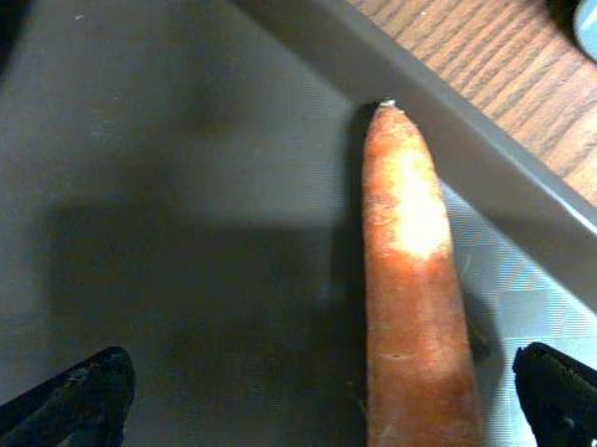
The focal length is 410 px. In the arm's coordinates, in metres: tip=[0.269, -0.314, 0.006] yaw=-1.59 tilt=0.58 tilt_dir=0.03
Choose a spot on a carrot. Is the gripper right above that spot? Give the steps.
Carrot: at (423, 402)
Spot straight below the gripper: (322, 356)
Offset right in the picture: about 0.021 m
Offset up in the picture: about -0.004 m
Picture right, in the arm's axes = (cos(yaw), sin(yaw)) = (cos(-1.59), sin(-1.59)) = (-0.019, -1.000)
Picture up, in the arm's axes = (-sin(yaw), cos(yaw)) = (1.000, -0.019)
Move = offset right * picture right + offset up * picture up = 0.021 * (-0.019, -1.000) + (-0.004) * (1.000, -0.019) = (-0.004, -0.021) m
Goal = tip + move = (0.269, -0.314) + (-0.004, -0.021) = (0.265, -0.335) m
Length of the move = sqrt((-0.004)^2 + (-0.021)^2) = 0.021 m
Lined up (within 0.02 m)? 0.021 >= 0.02, so no
